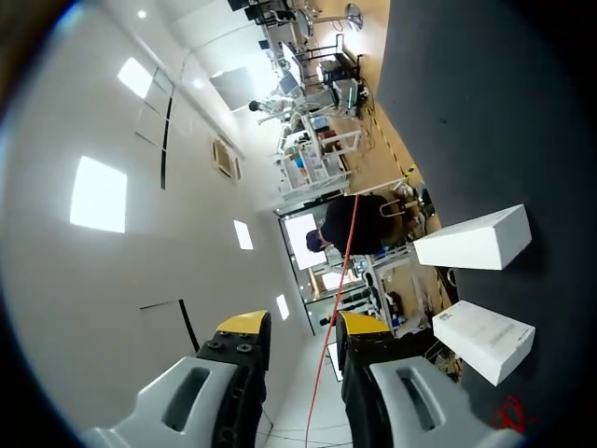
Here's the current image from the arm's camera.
Input: Compute the depth of the spot at (276, 380) in camera coordinates.
[A] 2.80 meters
[B] 1.28 meters
Output: A
Input: How far off is the spot at (326, 374) from whoever took this picture?
[A] 6.40 meters
[B] 3.22 meters
[C] 12.75 meters
Output: B
Input: What's the z-distance of the spot at (355, 121) from the camera?
[A] 1.71 meters
[B] 0.67 meters
[C] 1.07 meters
[D] 2.74 meters
Output: D
Input: How much farther into the scene does the spot at (246, 135) lie than the spot at (349, 119)?
[A] 1.20 meters
[B] 2.35 meters
Output: B
Input: what depth is the spot at (209, 141) at
[A] 1.76 meters
[B] 0.48 meters
[C] 0.92 meters
[D] 3.38 meters
Output: D
Input: Find the distance between the spot at (323, 103) and the camera.
[A] 1.19 meters
[B] 0.62 meters
[C] 2.27 meters
[D] 4.33 meters
Output: C
